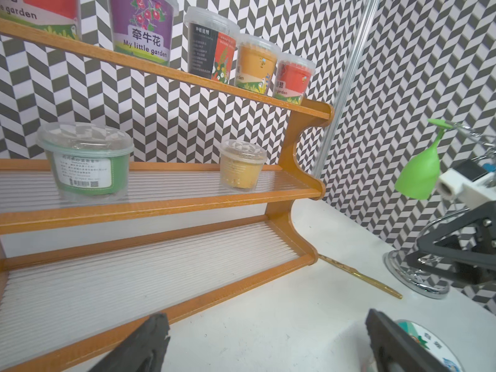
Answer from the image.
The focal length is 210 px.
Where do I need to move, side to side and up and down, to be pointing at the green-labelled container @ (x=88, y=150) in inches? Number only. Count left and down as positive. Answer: (+6.4, -1.3)
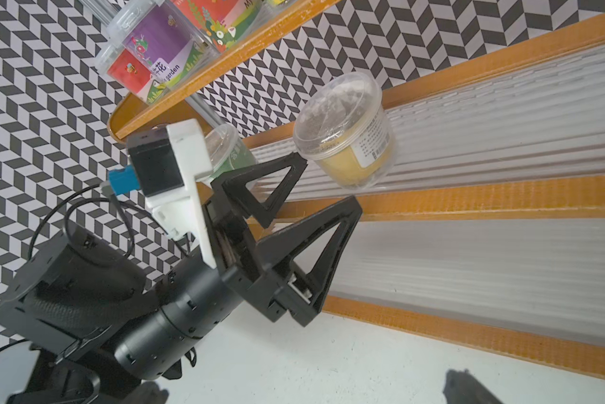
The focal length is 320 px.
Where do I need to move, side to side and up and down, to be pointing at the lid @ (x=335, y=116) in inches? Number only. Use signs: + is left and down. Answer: (-1.4, -1.3)
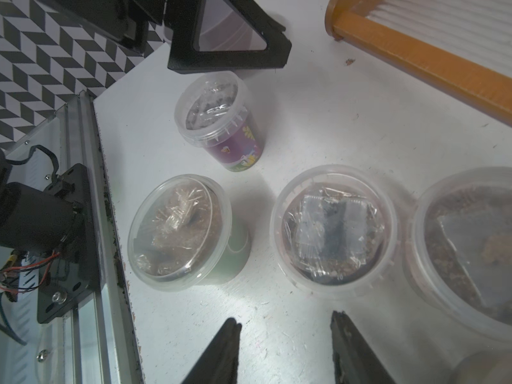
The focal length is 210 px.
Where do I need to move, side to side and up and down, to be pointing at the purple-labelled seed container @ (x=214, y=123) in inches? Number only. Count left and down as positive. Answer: (+1.9, -2.4)
